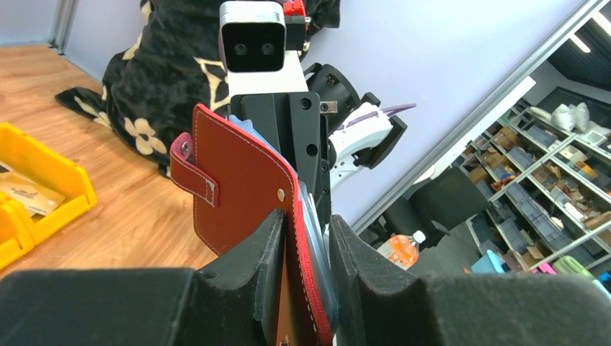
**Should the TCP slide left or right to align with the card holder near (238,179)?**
left

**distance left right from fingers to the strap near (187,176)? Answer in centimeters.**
7.1 to the left

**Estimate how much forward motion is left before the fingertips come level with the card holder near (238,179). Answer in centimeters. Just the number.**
1.9

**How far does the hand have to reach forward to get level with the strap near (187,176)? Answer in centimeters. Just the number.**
3.2

